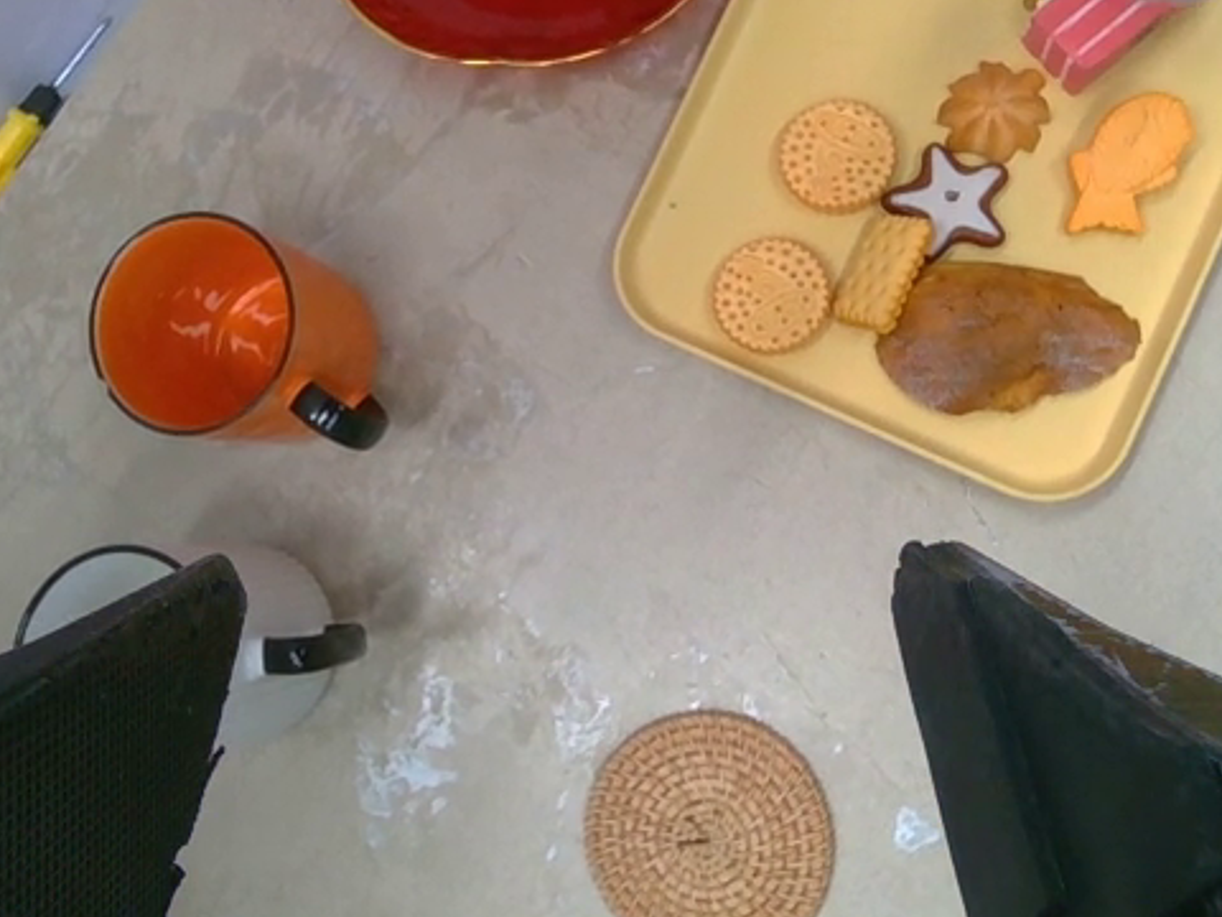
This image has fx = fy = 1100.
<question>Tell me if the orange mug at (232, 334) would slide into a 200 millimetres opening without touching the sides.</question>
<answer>yes</answer>
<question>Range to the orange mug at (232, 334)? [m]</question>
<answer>0.479 metres</answer>
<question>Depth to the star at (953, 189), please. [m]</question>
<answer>0.444 metres</answer>
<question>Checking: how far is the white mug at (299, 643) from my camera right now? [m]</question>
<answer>0.397 metres</answer>
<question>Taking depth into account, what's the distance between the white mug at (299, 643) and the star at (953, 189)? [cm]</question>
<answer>30.8 centimetres</answer>
